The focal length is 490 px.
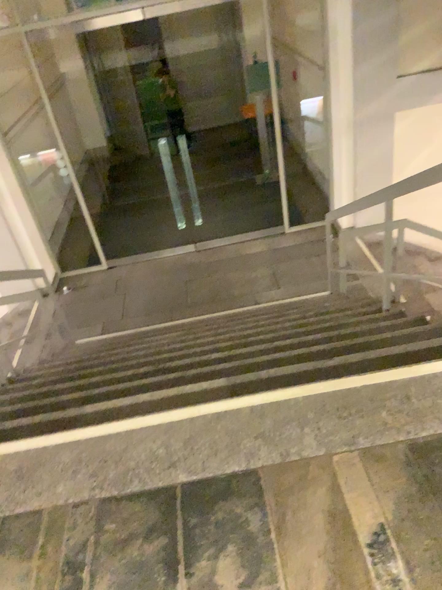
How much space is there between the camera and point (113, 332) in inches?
184

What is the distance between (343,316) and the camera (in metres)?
3.31

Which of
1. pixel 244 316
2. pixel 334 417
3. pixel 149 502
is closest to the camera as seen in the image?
pixel 149 502

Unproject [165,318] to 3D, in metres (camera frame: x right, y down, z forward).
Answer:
(-0.54, 0.29, 4.88)

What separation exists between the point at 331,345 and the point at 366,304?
3.93 ft

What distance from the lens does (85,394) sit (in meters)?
2.55

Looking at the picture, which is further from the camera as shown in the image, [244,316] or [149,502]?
[244,316]

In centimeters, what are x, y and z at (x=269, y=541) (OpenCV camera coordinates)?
(14, 73, 141)

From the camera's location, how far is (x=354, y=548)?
4.47ft

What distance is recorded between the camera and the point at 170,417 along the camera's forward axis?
1869 mm

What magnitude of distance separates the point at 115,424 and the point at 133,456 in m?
0.18

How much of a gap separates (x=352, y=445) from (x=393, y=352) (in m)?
0.68

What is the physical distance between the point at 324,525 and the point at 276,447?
309 mm

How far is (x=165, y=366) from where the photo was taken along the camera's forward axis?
113 inches

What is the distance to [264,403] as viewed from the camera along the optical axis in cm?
185

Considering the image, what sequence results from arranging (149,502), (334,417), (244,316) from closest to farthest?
(149,502) < (334,417) < (244,316)

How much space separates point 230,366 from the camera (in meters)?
2.54

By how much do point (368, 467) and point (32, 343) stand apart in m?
4.05

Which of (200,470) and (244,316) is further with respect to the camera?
(244,316)

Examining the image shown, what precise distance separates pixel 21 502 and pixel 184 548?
0.62m

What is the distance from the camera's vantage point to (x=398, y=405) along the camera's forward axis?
173cm

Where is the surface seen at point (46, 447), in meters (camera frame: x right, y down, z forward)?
(-0.65, 0.59, 1.84)
